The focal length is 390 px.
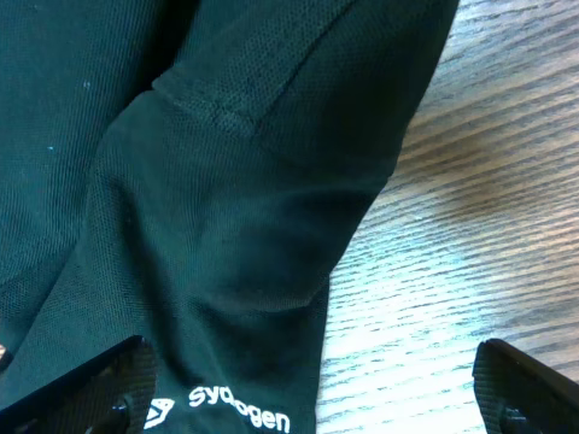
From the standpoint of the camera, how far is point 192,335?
152 mm

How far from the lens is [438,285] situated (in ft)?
0.448

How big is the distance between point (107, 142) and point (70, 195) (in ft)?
0.100

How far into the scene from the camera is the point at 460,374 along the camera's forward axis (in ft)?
0.476

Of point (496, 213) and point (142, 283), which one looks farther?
point (142, 283)

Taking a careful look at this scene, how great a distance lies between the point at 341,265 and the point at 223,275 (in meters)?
0.042

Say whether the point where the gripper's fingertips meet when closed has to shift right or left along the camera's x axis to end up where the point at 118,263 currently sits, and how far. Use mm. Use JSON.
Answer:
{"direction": "left", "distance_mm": 67}

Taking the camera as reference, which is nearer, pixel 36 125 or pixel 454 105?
pixel 454 105

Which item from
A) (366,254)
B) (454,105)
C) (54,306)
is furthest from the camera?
(54,306)

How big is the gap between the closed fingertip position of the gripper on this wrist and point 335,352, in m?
0.065

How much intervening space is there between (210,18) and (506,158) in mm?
104

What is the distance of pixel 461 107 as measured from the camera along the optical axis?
118 mm

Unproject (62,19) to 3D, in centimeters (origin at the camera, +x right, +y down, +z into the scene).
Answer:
(-7.5, -6.6, 13.4)

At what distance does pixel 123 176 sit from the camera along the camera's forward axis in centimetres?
13.8

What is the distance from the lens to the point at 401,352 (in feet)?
0.486

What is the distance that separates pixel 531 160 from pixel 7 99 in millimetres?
184

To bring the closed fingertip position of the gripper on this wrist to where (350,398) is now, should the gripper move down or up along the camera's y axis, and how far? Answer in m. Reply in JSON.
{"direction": "down", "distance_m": 0.040}

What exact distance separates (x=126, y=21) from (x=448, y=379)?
17.0 centimetres

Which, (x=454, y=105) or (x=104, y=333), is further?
(x=104, y=333)

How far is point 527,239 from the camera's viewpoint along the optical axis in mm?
125

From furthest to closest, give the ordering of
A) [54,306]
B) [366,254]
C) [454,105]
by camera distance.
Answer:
1. [54,306]
2. [366,254]
3. [454,105]

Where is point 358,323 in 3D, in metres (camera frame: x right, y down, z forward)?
(0.027, 0.041, 0.149)

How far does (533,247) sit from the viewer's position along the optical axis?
0.410 feet

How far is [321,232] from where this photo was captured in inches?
5.20

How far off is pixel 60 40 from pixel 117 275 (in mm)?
83

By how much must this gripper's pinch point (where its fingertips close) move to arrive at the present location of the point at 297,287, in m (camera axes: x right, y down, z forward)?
(-0.003, -0.010, 0.043)

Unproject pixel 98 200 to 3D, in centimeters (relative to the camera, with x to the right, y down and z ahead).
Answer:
(-6.7, -0.6, 14.1)
